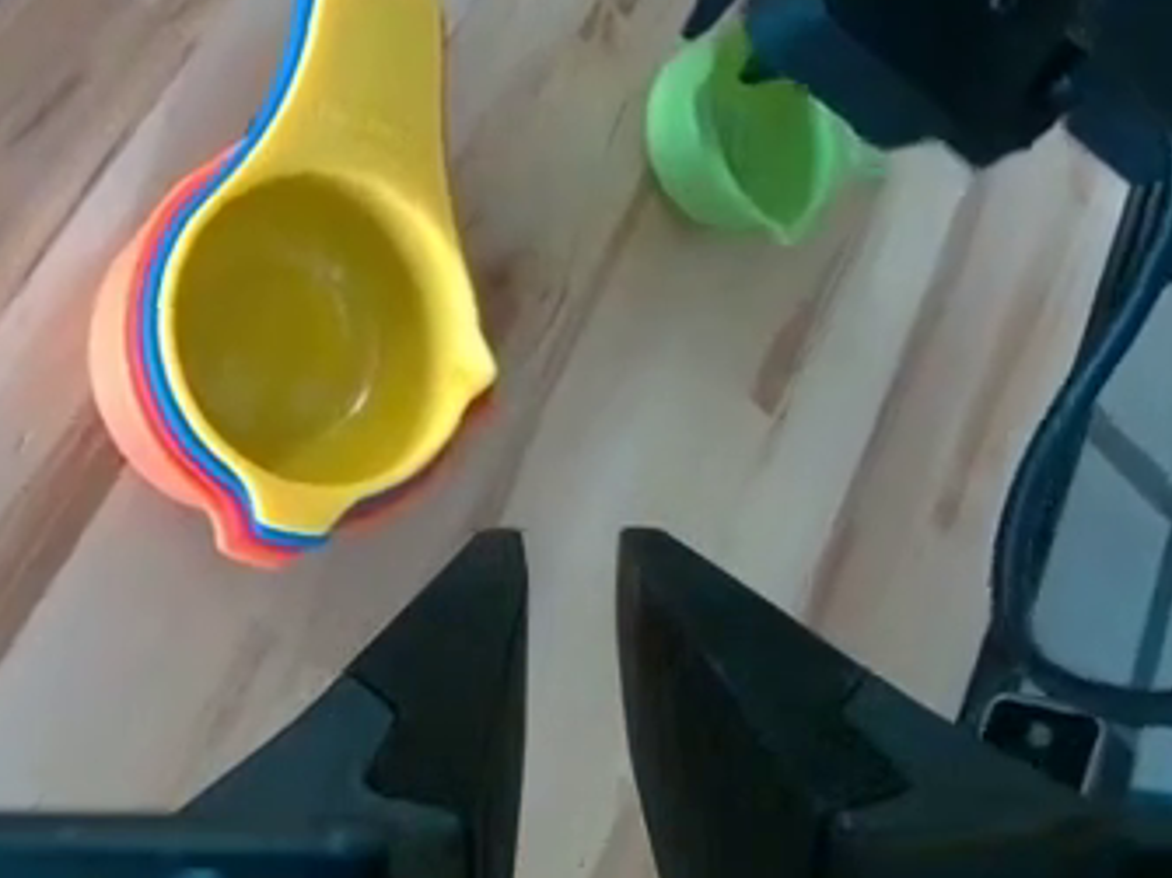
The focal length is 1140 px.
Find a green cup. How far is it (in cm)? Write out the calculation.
Pixel: (757, 152)
Endpoints: (663, 67), (814, 218)
Apparent span = √((814 − 663)² + (218 − 67)²) = 214 px
Actual span ≈ 6.9 cm
Distance from the camera = focal length × actual span / apparent span = 1140 × 6.9 / 214 = 36.8 cm
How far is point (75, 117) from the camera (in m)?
0.28
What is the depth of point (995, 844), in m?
0.05
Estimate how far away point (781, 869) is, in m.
0.07
